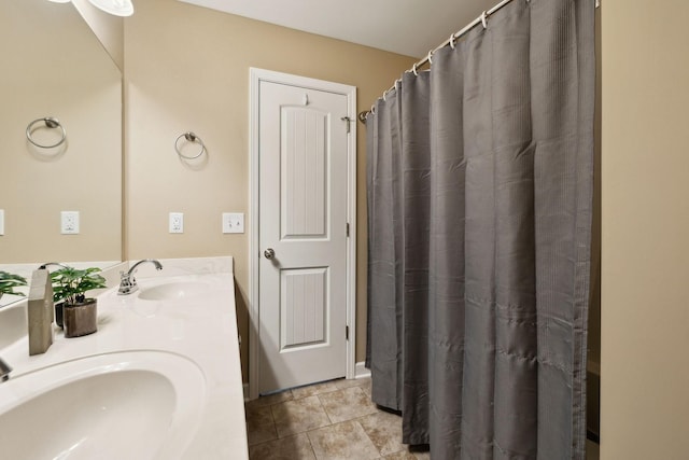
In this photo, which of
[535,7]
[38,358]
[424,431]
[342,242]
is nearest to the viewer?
[38,358]

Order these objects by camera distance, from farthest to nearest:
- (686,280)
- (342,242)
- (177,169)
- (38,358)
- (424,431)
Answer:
(342,242) → (177,169) → (424,431) → (38,358) → (686,280)

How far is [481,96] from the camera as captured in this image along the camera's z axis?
37.0 inches

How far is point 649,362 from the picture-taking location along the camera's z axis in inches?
20.1

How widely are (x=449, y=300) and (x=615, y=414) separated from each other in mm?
528

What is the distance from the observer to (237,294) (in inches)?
65.6

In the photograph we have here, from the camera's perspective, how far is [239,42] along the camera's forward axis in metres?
1.66

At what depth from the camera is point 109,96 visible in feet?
4.34

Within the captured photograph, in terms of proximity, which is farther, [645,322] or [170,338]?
[170,338]

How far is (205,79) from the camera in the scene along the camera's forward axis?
1595mm

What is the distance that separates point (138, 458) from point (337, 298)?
1.47m

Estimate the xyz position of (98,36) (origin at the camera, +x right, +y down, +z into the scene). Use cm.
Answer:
(-113, -89, 121)

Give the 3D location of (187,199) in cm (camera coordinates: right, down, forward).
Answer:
(-94, -18, 157)

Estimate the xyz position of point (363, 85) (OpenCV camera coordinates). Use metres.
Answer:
(0.14, -1.07, 1.94)

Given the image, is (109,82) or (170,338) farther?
(109,82)

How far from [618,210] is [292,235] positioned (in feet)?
5.05

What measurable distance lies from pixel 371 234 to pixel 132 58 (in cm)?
171

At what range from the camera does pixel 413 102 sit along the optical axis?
1321mm

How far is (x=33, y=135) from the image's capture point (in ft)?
2.67

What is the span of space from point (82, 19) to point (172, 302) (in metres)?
1.22

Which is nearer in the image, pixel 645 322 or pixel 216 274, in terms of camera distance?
pixel 645 322

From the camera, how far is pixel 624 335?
1.80ft

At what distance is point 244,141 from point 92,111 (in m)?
0.70
